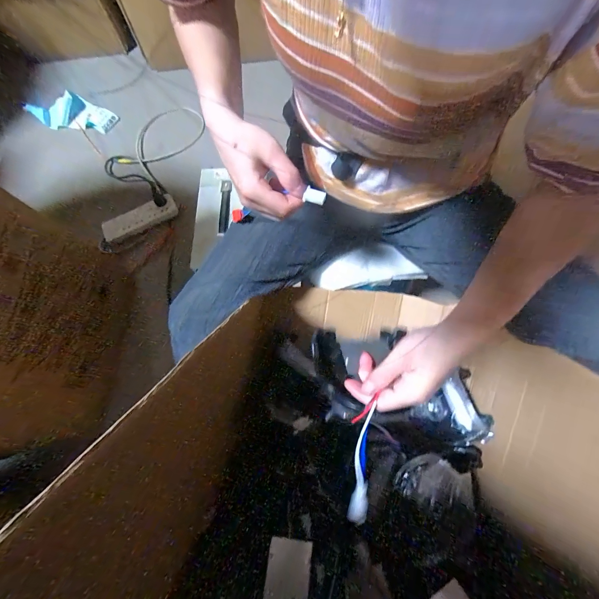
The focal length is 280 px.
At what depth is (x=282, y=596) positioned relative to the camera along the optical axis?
1.241 feet

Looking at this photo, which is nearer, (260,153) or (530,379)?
(260,153)

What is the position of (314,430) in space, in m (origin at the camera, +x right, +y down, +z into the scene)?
(0.026, 0.223, 0.485)

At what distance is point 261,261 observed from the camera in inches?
17.09

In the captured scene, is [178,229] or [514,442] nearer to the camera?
[514,442]

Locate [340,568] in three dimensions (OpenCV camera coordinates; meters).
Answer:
(0.058, 0.379, 0.401)

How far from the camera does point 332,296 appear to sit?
0.539 m

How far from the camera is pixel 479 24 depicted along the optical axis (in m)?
0.175

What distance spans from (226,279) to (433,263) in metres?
0.321

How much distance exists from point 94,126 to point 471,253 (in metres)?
1.258

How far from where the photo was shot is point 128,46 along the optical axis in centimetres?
110.0

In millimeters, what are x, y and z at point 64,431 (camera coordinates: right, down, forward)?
(-557, 312, 674)

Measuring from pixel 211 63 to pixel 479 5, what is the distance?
0.216 meters

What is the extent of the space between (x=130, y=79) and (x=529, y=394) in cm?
150.2

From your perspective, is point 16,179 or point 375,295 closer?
point 375,295

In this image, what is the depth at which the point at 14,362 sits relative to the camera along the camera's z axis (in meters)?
0.524

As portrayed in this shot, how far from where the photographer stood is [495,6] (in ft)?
0.547

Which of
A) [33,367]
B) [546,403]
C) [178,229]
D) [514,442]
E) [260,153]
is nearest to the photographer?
[260,153]

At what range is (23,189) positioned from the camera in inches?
40.03

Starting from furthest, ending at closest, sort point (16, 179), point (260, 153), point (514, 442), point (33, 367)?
point (16, 179)
point (33, 367)
point (514, 442)
point (260, 153)

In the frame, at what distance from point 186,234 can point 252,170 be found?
753 millimetres

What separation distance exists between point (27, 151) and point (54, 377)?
3.179ft

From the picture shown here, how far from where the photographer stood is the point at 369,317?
0.561 m
